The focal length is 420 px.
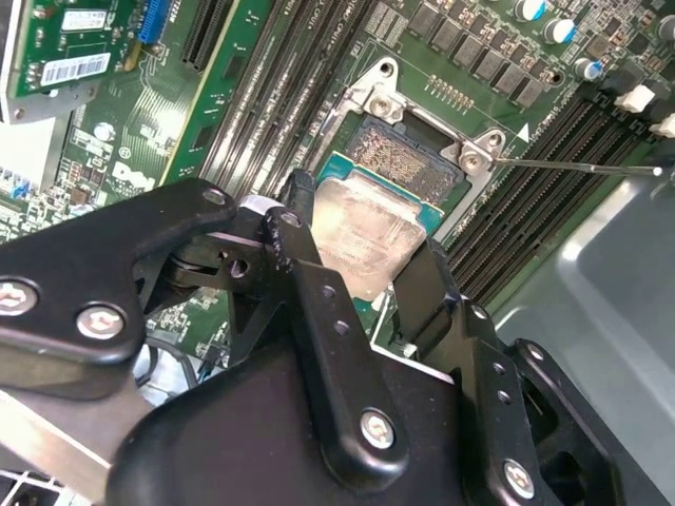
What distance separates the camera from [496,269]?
21.1cm

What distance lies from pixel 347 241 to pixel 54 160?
14.0cm

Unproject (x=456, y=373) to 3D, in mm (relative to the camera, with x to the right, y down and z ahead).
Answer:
(28, 28, 96)

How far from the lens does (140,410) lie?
6.0 cm

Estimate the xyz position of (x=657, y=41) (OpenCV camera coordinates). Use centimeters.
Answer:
(12.5, -8.1, 16.1)

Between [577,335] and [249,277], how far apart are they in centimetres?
14.6

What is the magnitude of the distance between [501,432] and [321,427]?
0.114ft

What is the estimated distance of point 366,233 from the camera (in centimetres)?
14.4

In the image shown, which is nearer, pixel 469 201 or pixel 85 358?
pixel 85 358

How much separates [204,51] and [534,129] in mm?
139

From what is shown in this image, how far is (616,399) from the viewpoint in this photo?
14.9cm

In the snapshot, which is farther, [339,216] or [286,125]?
[286,125]

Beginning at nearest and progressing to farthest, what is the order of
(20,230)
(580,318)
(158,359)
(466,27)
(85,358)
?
1. (85,358)
2. (466,27)
3. (580,318)
4. (20,230)
5. (158,359)

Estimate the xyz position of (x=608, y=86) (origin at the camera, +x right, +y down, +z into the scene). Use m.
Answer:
(0.100, -0.061, 0.152)

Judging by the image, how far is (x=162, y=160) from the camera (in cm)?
18.8

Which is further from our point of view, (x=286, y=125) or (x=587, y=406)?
(x=286, y=125)

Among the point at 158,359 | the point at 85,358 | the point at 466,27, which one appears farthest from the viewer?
the point at 158,359

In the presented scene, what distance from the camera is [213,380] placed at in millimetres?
66

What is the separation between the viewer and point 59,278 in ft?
0.204

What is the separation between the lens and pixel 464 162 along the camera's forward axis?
0.178 m

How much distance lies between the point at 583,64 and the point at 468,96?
0.044 metres

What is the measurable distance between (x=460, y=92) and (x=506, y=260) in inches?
3.42

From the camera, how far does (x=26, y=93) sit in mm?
111
